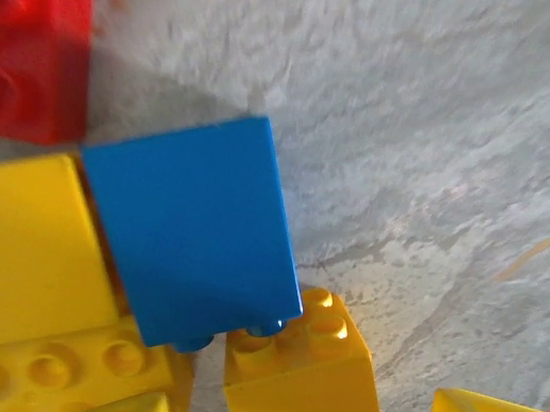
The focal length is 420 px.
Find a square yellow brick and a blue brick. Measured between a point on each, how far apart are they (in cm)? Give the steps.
Square yellow brick: pixel (300, 385), depth ≈ 8.7 cm
Blue brick: pixel (190, 202), depth ≈ 7.2 cm
Offset across the image ≈ 4.1 cm
Depth offset = 8.7 − 7.2 = 1.5 cm
Total distance = √(offset across the image² + depth offset²) = √(4.1² + 1.5²) = 4.4 cm
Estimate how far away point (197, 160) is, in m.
0.070
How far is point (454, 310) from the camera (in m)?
0.122
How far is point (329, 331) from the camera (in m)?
0.091
